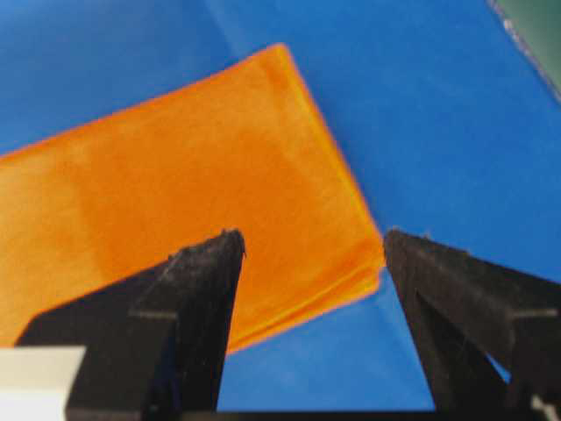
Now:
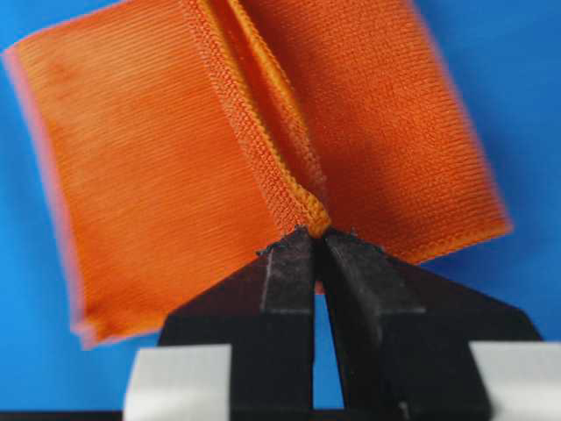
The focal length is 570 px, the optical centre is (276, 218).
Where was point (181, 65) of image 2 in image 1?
out of view
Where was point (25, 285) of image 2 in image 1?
out of view
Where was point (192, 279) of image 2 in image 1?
out of view
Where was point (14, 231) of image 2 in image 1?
out of view
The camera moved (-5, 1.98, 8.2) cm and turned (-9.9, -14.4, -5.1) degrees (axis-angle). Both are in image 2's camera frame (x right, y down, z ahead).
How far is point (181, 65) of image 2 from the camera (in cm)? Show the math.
Match in image 1: out of view, so can't triangulate
Depth ≈ 22.3 cm
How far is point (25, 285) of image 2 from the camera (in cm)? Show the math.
Match in image 1: out of view, so can't triangulate
Depth ≈ 23.3 cm
